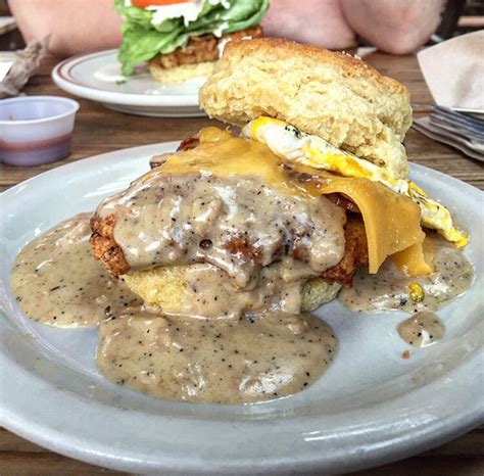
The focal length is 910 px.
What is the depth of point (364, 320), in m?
0.371
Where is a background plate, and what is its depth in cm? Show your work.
Location: (128, 91)
Edges: (54, 68), (203, 113)
Span in pixels = √((203 - 54)² + (113 - 68)²) = 156 px
True span ≈ 11.2 cm
Depth = focal length × true span / span in pixels = 910 × 11.2 / 156 = 65.3 cm
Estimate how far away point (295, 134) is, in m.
0.382
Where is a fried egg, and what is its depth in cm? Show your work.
Location: (348, 168)
Edges: (248, 123), (467, 237)
Span in pixels = √((467 - 248)² + (237 - 123)²) = 247 px
True span ≈ 10.4 cm
Depth = focal length × true span / span in pixels = 910 × 10.4 / 247 = 38.3 cm
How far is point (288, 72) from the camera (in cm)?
38.8
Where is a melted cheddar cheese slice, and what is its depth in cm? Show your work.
Location: (265, 164)
Edges: (178, 152), (423, 236)
Span in pixels = √((423 - 178)² + (236 - 152)²) = 259 px
True span ≈ 10.8 cm
Depth = focal length × true span / span in pixels = 910 × 10.8 / 259 = 37.9 cm
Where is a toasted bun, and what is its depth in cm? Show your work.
Location: (178, 294)
Edges: (127, 284), (335, 294)
Span in pixels = √((335 - 127)² + (294 - 284)²) = 208 px
True span ≈ 8.5 cm
Depth = focal length × true span / span in pixels = 910 × 8.5 / 208 = 37.2 cm
